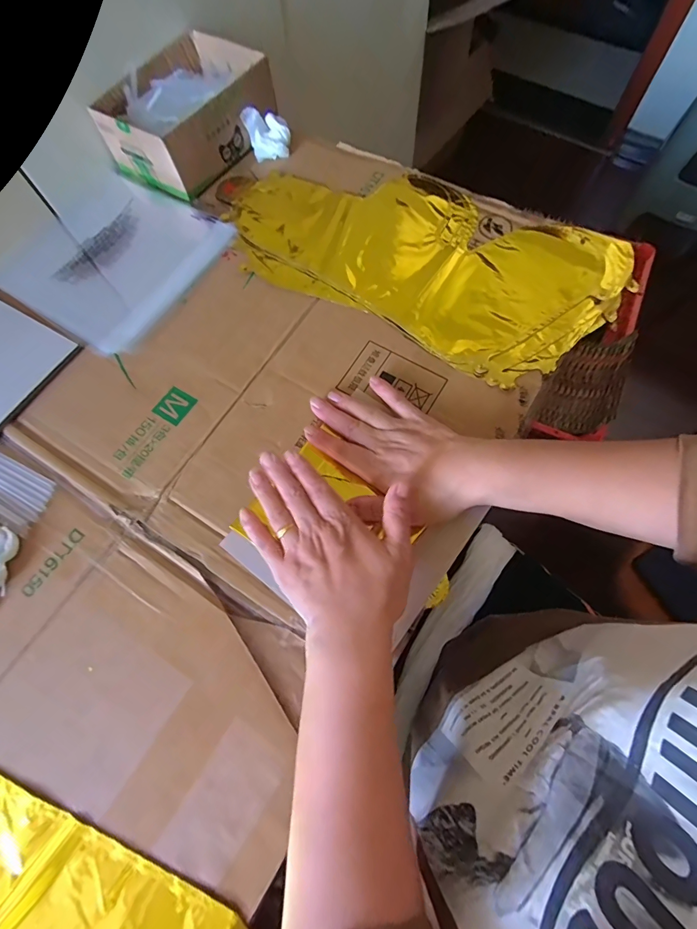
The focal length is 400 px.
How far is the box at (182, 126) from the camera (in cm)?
49.7
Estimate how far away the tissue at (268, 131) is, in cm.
49.9
